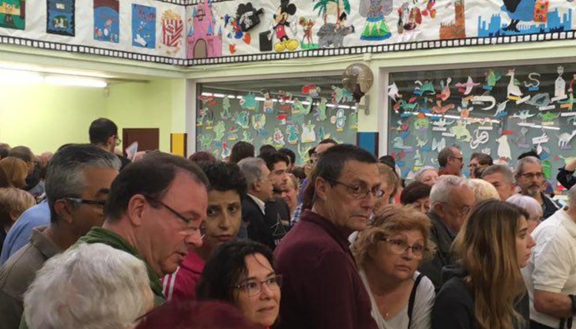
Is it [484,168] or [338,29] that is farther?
[338,29]

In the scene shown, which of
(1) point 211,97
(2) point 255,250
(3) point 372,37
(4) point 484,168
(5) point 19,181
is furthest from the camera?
(1) point 211,97

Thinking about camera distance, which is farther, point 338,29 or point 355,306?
point 338,29

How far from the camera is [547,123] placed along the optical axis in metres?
10.5

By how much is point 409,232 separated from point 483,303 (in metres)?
0.44

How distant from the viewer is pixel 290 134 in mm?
13155

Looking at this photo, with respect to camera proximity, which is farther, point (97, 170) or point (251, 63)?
point (251, 63)

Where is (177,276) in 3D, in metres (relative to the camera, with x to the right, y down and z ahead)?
(-0.37, 0.38, 2.98)

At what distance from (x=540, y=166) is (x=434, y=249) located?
127 inches

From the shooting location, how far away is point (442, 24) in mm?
11063

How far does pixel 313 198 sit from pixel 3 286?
108 cm

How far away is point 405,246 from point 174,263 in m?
0.93

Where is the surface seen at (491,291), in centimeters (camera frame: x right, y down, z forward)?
(76, 47, 324)

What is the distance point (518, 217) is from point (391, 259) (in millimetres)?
644

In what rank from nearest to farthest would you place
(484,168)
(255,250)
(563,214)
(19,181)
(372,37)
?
1. (255,250)
2. (563,214)
3. (19,181)
4. (484,168)
5. (372,37)

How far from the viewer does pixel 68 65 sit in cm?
1256

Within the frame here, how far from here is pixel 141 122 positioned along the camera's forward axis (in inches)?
589

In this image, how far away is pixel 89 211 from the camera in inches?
114

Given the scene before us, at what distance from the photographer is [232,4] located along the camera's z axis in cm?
1320

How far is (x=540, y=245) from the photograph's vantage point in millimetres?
4248

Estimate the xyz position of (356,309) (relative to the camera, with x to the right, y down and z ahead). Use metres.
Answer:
(0.22, 0.46, 2.79)

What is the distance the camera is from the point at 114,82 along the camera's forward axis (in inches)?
615

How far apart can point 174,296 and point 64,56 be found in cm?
1000
